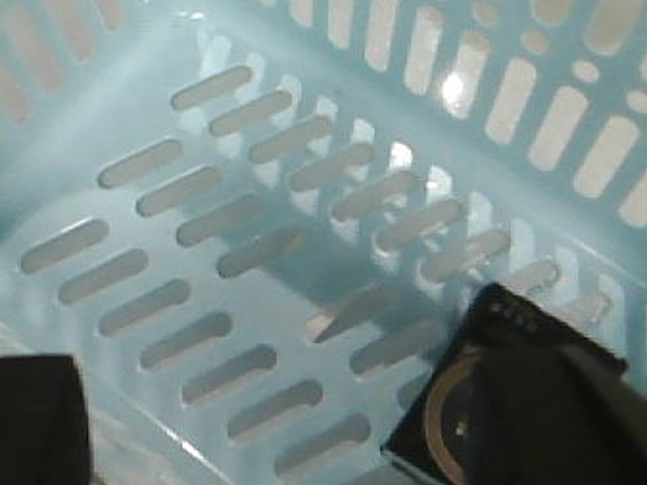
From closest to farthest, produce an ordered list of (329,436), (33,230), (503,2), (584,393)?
(584,393), (503,2), (329,436), (33,230)

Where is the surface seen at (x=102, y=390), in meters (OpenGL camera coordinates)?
(-0.083, -0.055, -0.356)

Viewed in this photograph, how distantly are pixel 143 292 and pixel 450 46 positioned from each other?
0.497 feet

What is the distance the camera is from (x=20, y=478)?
0.288 ft

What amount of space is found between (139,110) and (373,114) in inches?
3.98

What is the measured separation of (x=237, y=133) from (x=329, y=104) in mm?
42

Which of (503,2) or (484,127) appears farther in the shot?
(484,127)

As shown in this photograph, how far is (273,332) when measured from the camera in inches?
14.46

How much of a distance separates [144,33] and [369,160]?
0.377 ft

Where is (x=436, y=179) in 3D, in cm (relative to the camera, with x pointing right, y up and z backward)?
(4.6, 2.6, -39.0)

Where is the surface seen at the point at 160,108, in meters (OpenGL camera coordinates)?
(-0.071, 0.058, -0.403)

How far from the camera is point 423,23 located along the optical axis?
0.341 metres

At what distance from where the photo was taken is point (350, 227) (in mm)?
383

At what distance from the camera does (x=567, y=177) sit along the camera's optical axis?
0.362 m

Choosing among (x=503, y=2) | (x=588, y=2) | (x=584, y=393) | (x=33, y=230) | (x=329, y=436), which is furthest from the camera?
(x=33, y=230)

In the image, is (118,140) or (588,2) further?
(118,140)

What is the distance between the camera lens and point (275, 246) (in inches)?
14.96

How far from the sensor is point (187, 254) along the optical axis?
37.9 centimetres

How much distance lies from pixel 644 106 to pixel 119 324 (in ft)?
0.673

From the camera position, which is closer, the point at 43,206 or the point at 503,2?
the point at 503,2

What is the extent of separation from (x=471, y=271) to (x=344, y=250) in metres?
0.050

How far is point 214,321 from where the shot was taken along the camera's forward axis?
0.369 m

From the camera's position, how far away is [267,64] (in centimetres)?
41.1
